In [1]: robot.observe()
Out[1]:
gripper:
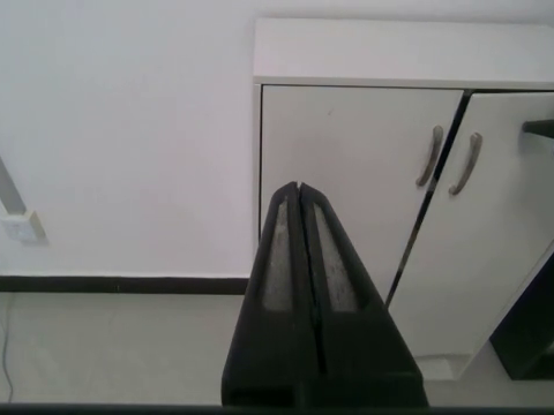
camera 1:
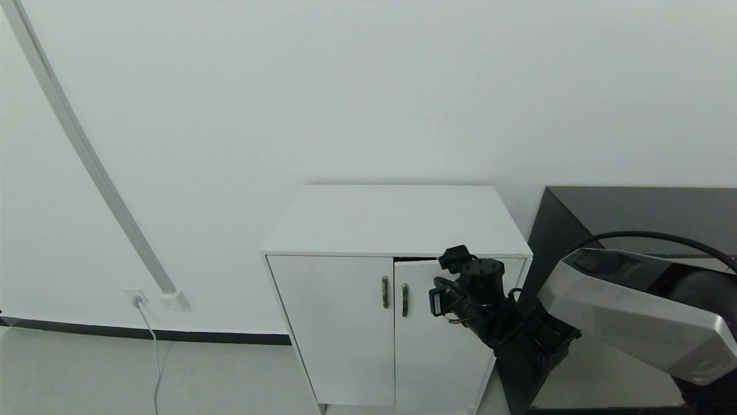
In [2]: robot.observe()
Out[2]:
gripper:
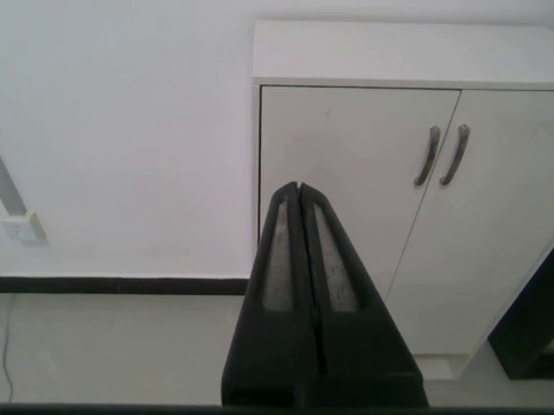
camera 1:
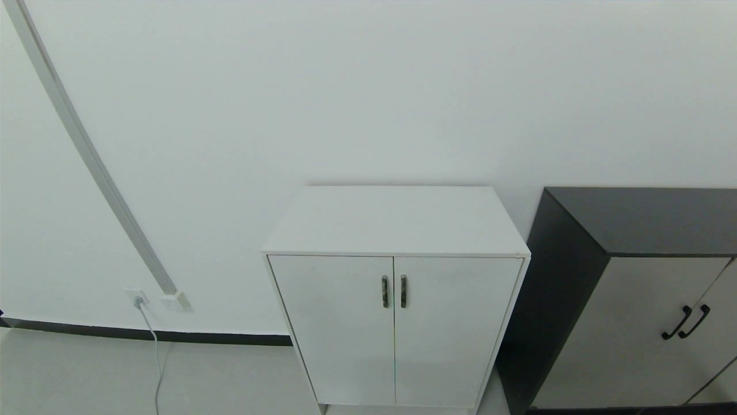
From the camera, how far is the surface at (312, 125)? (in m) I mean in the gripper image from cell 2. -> Depth: 0.495 m.
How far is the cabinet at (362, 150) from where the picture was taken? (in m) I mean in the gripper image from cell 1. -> 0.524 m.
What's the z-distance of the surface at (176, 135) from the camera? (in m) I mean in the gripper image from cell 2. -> Around 0.829 m.
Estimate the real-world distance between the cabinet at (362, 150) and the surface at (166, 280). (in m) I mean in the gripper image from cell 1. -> My estimate is 0.805 m.
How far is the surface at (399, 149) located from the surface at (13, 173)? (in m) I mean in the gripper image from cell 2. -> I'd say 0.864 m.
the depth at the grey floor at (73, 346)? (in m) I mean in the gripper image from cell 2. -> That's 1.030 m.
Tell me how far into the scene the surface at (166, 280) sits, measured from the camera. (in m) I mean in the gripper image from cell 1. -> Approximately 1.120 m.
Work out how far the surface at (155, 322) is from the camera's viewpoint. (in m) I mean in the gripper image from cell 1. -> It's 1.089 m away.
